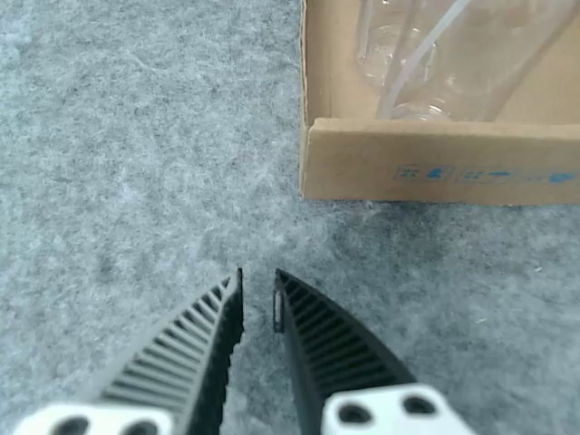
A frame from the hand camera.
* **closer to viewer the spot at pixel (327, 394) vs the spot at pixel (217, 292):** spot at pixel (327, 394)
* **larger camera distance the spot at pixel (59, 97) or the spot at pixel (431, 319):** spot at pixel (59, 97)
